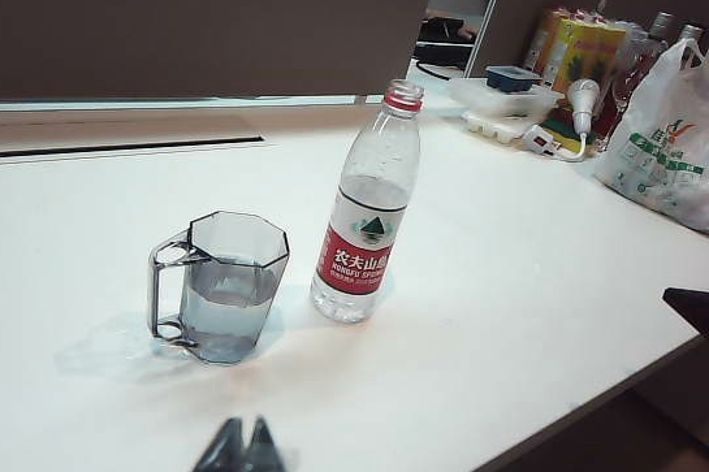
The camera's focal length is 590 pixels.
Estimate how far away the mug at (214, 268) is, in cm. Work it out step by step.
Real size ≈ 11.6 cm
Opposite edges: (186, 348), (235, 212)
Size in pixels = √((235 − 186)² + (348 − 212)²) = 145 px
Distance from the camera = focal length × real size ÷ size in pixels = 590 × 11.6 ÷ 145 = 47.2 cm
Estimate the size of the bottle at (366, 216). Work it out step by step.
Real size ≈ 23.2 cm
Opposite edges: (337, 320), (406, 80)
Size in pixels = √((406 − 337)² + (320 − 80)²) = 250 px
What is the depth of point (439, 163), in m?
1.005
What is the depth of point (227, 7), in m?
0.909
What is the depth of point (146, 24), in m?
0.856
